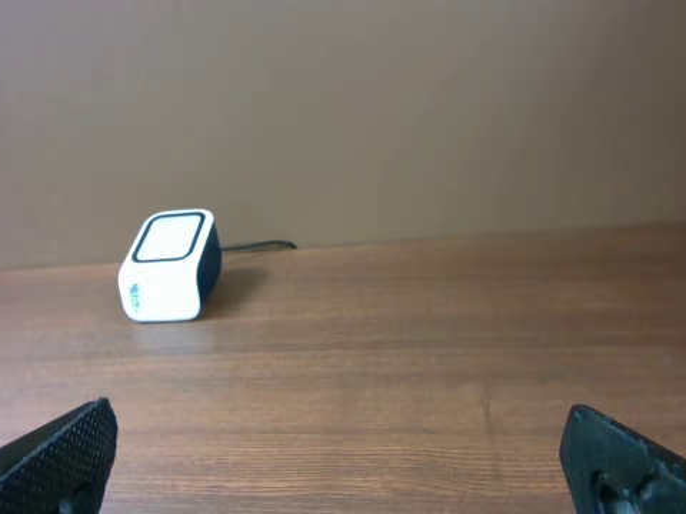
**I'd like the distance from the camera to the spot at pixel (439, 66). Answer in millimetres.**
about 538 mm

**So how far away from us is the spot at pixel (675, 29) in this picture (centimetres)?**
about 50.8 cm

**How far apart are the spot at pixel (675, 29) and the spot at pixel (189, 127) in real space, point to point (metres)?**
about 0.573 m

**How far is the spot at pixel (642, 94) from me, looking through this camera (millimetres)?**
about 540 mm

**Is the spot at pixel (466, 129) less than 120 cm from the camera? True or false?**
true

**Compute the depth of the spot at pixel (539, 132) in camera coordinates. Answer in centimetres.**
about 56.5 cm

